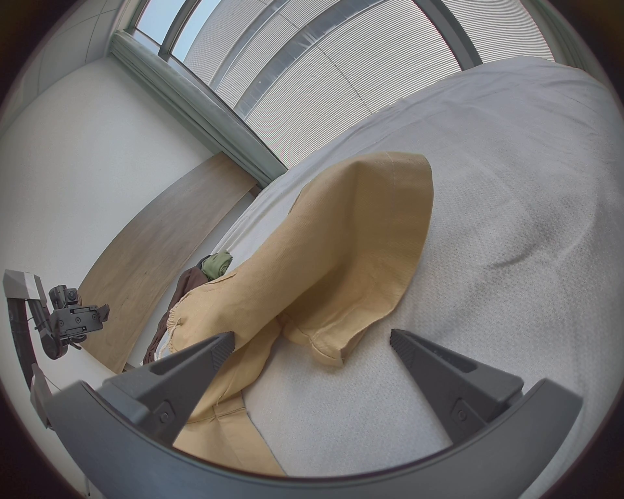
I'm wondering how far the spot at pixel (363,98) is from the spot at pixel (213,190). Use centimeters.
I get 110.4 cm.
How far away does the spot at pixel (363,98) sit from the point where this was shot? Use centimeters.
Estimated at 74.8 cm.
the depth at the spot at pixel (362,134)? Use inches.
It's roughly 17.0 in from the lens.
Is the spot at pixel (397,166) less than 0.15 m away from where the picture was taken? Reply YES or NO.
YES.
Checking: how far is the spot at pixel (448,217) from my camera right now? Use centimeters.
Looks like 8.9 cm.
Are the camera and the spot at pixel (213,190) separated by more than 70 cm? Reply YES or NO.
YES.
